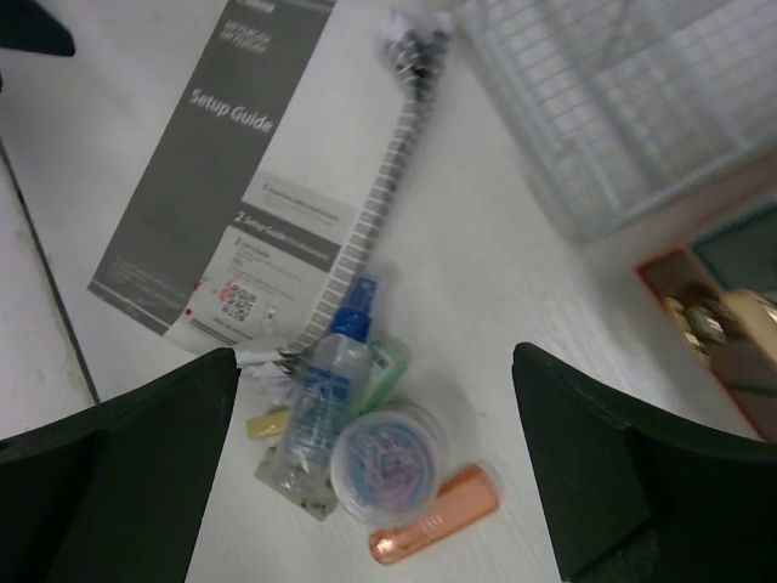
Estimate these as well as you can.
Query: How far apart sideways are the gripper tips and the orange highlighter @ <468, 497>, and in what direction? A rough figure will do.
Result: 2 in to the right.
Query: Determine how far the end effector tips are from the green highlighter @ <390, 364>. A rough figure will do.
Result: 6 in.
